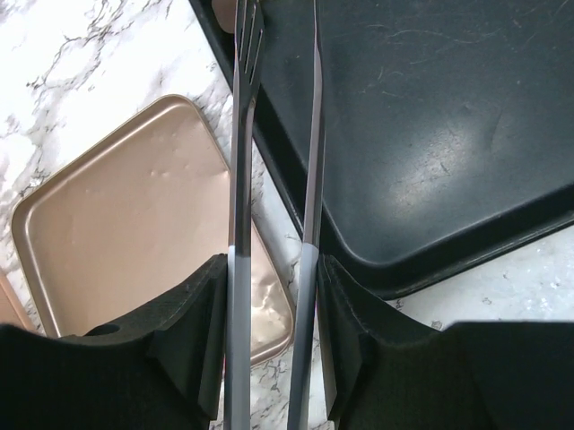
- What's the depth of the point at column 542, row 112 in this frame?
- ~7.0 in
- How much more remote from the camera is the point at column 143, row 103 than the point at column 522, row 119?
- ~3.0 in
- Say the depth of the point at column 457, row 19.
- ~7.6 in
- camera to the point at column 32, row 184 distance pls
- ~11.3 in
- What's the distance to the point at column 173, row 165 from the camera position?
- ~9.5 in
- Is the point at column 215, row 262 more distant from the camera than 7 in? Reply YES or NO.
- NO
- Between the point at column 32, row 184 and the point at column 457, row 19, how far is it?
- ~13.0 in
